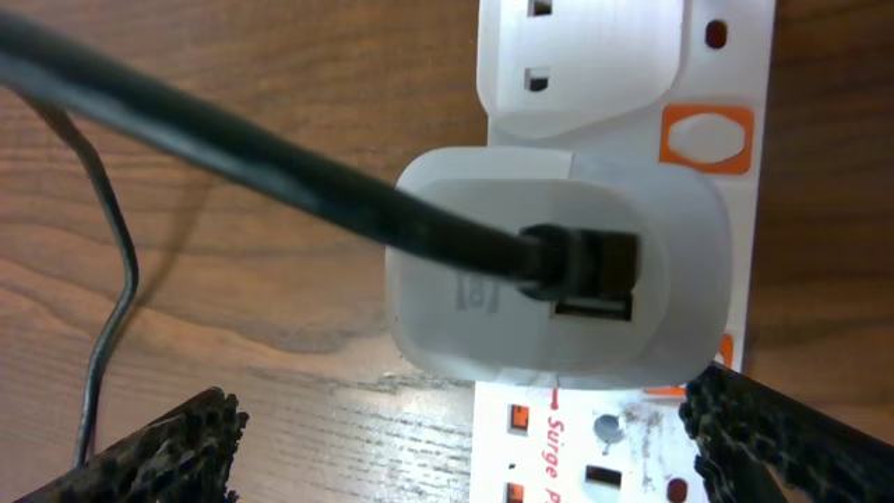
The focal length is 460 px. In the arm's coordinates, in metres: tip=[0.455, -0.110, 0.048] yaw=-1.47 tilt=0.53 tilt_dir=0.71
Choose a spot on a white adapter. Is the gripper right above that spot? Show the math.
White adapter: at (477, 333)
Spot straight below the gripper: (479, 374)
Error right in the picture ≈ 0.009 m
Error up in the picture ≈ 0.018 m
Picture right, in the arm's axes = (cos(yaw), sin(yaw)) = (cos(-1.47), sin(-1.47)) = (0.101, -0.995)
Picture up, in the arm's axes = (-sin(yaw), cos(yaw)) = (0.995, 0.101)
Move = error right × picture right + error up × picture up = 0.009 × (0.101, -0.995) + 0.018 × (0.995, 0.101) = (0.019, -0.007) m
Target = tip + move = (0.455, -0.110) + (0.019, -0.007) = (0.474, -0.117) m
Length of the move = √(0.019² + (-0.007)²) = 0.02025 m
Lined up (within 0.02 m)? 0.02025 ≥ 0.02, so no
